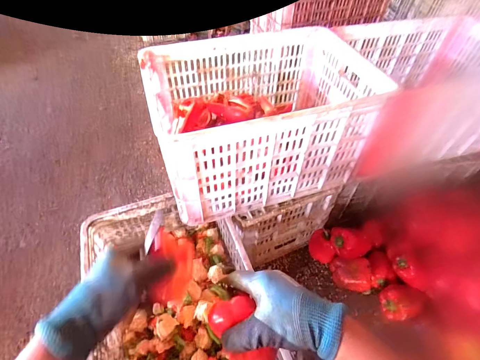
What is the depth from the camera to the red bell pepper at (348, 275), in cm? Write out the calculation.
Edge pixels: (331, 275), (372, 275)
Actual size across the line of sight ≈ 12.3 cm
Size in pixels = 372 − 331 = 41 px
Focal length ≈ 280 px
Depth = focal length × actual size ÷ size in pixels = 280 × 12.3 ÷ 41 = 84.0 cm
